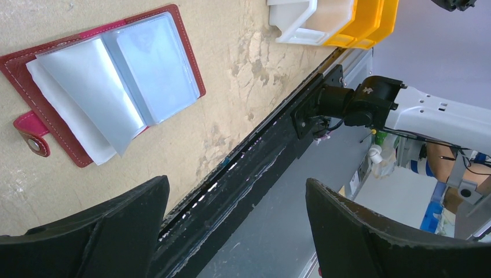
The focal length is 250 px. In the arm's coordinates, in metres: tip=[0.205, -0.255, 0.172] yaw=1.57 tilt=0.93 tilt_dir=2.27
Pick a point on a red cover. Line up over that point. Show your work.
Red cover: at (14, 60)
Where the gripper would land: (131, 133)
Gap right in the picture ≈ -0.073 m
Gap up in the picture ≈ 0.068 m
Picture right, in the arm's axes = (cos(yaw), sin(yaw)) = (cos(1.57), sin(1.57)) = (0.001, 1.000)
Picture up, in the arm's axes = (-sin(yaw), cos(yaw)) = (-1.000, 0.001)
Move = gap right * picture right + gap up * picture up = -0.073 * (0.001, 1.000) + 0.068 * (-1.000, 0.001) = (-0.068, -0.073) m
Goal = tip + move = (0.205, -0.255) + (-0.068, -0.073) = (0.137, -0.328) m
Length of the move = sqrt((-0.068)^2 + (-0.073)^2) = 0.100 m
Lined up already (within 0.02 m)? 0.100 >= 0.02, so no
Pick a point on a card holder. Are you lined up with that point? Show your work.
Card holder: at (43, 115)
Where the gripper would land: (131, 133)
Gap right in the picture ≈ -0.064 m
Gap up in the picture ≈ 0.026 m
Picture right, in the arm's axes = (cos(yaw), sin(yaw)) = (cos(1.57), sin(1.57)) = (0.001, 1.000)
Picture up, in the arm's axes = (-sin(yaw), cos(yaw)) = (-1.000, 0.001)
Move = gap right * picture right + gap up * picture up = -0.064 * (0.001, 1.000) + 0.026 * (-1.000, 0.001) = (-0.026, -0.064) m
Goal = tip + move = (0.205, -0.255) + (-0.026, -0.064) = (0.179, -0.319) m
Length of the move = sqrt((-0.026)^2 + (-0.064)^2) = 0.069 m
Lined up (within 0.02 m)? 0.069 >= 0.02, so no
